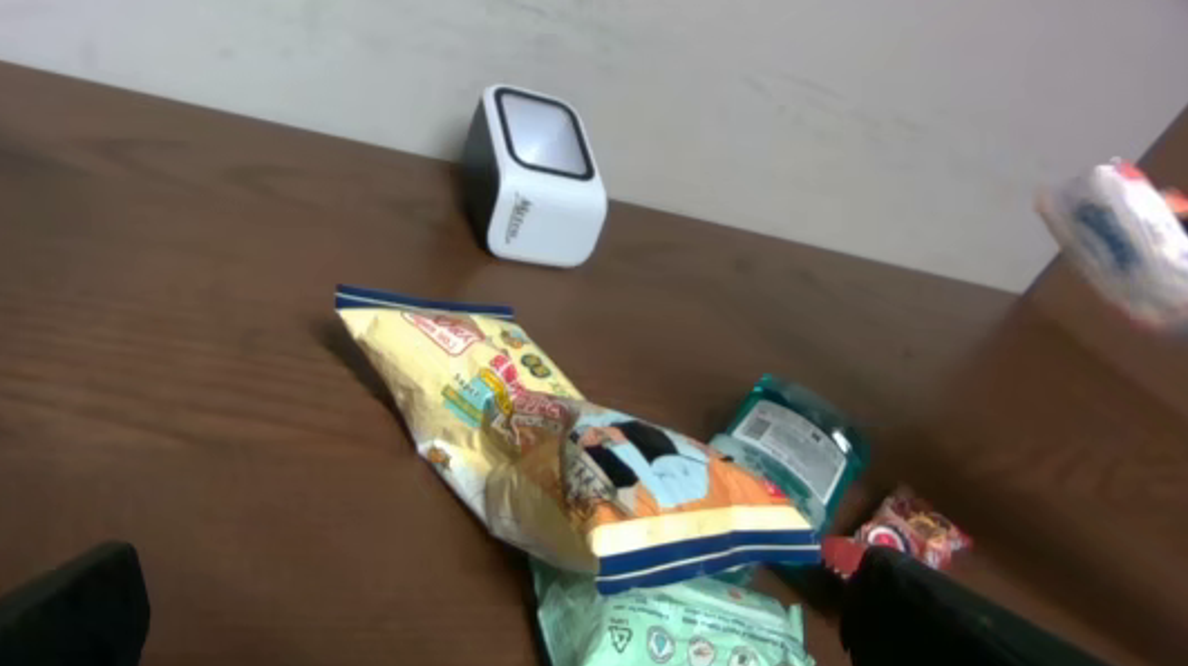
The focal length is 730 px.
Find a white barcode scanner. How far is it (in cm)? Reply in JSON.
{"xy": [538, 202], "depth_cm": 49.1}
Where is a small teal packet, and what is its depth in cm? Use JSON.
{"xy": [681, 653], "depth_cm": 26.3}
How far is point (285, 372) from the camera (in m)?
0.350
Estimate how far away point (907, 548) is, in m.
0.371
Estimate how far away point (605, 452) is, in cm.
25.9
